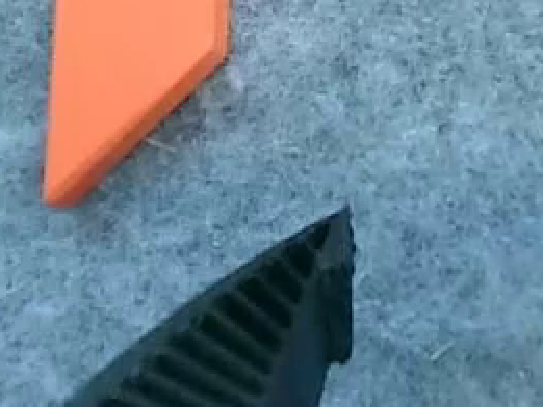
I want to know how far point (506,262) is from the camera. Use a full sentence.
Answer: From where the picture was taken, point (506,262) is about 13.4 cm away.
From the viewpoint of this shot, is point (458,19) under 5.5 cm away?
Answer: no
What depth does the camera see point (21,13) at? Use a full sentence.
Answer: The camera depth at point (21,13) is 15.4 cm.
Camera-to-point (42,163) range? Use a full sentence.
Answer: The image puts point (42,163) at a depth of 15.2 cm.
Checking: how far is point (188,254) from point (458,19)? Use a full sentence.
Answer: The vector from point (188,254) to point (458,19) has a length of 5.4 cm.
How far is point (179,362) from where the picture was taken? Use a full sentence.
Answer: Along the camera's viewing axis, point (179,362) is 10.1 cm out.
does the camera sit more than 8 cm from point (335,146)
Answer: yes
